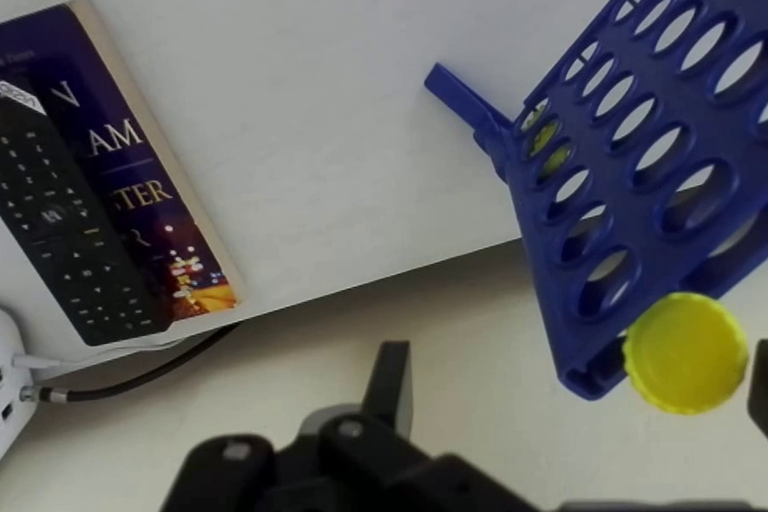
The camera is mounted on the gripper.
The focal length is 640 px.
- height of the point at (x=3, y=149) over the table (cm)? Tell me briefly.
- It's 5.3cm up.
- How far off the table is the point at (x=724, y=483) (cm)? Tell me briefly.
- Its height is 17.8cm.
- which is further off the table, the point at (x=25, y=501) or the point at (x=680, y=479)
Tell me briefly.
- It's the point at (x=680, y=479).
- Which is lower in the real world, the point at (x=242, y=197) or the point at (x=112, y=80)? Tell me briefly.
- The point at (x=242, y=197) is lower.
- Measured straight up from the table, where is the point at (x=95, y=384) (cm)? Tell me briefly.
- Its height is 0.0cm.
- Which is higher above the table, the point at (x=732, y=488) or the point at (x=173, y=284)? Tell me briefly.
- The point at (x=732, y=488) is higher.
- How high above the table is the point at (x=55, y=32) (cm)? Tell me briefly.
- Its height is 2.7cm.
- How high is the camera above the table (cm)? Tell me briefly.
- It's 38.0cm up.
